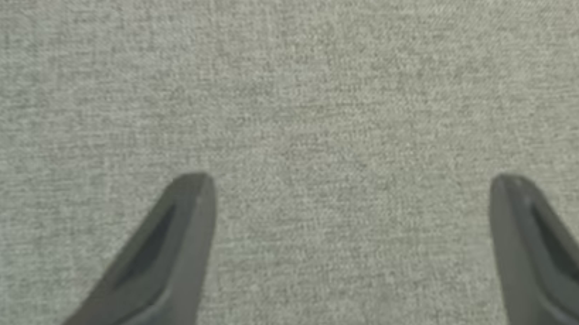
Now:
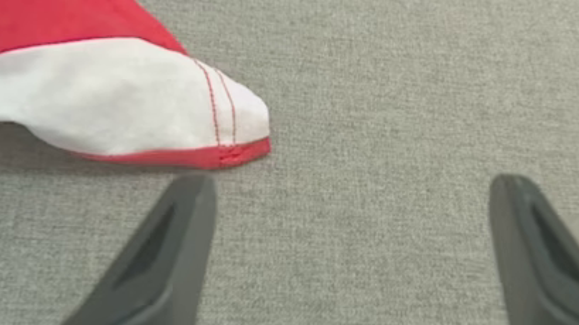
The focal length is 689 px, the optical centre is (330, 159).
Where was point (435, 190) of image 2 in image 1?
out of view
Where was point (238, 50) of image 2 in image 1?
out of view
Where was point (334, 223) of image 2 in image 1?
out of view
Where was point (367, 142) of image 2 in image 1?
out of view
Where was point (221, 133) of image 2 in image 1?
out of view
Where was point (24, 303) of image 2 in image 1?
out of view
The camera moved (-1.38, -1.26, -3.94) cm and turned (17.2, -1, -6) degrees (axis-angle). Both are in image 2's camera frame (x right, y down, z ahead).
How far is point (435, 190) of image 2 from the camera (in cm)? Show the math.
Same point in image 1: out of view, so can't triangulate
Depth by eye ≈ 23.9 cm
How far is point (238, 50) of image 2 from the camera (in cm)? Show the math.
Same point in image 1: out of view, so can't triangulate
Depth by eye ≈ 26.2 cm
